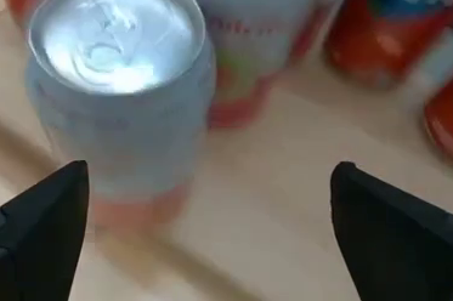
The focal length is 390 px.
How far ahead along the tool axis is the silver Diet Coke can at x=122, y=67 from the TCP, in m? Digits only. 0.018
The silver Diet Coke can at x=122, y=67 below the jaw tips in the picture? Nope
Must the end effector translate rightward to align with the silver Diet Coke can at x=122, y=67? Nope
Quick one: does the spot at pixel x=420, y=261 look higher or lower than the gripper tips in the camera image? Lower
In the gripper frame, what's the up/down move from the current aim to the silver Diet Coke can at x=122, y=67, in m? 0.028 up
